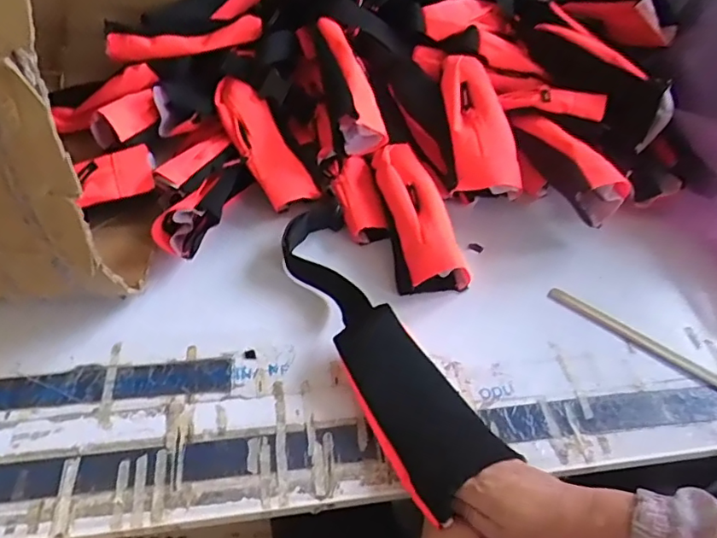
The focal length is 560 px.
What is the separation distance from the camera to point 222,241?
722mm

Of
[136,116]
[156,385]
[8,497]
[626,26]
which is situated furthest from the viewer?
[626,26]

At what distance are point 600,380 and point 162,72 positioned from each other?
0.708 m

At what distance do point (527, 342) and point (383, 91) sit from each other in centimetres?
40.4

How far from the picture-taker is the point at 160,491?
1.708 feet

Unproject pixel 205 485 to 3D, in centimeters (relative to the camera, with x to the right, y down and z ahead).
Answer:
(-14.4, 20.4, 52.8)

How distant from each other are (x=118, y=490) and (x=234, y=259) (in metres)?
0.300

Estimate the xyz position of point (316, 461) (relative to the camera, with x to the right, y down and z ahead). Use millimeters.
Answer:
(-41, 187, 545)

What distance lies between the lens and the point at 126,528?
1.640ft

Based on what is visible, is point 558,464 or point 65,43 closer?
point 558,464

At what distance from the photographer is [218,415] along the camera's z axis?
0.571 metres

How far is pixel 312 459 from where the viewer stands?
547mm

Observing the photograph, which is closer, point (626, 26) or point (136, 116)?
point (136, 116)

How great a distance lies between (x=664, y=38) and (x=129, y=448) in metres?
0.957

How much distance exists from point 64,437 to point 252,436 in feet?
0.600

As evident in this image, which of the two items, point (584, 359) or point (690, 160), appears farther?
point (690, 160)

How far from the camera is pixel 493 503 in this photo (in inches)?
18.02

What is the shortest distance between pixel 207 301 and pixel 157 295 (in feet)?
0.189

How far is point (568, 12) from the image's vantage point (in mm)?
877

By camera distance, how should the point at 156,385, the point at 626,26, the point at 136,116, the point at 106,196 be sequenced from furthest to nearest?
the point at 626,26 > the point at 136,116 > the point at 106,196 > the point at 156,385

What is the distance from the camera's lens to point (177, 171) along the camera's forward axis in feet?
2.292

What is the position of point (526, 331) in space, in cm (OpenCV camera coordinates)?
(19.8, 7.4, 66.0)

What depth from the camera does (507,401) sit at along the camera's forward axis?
0.598 metres
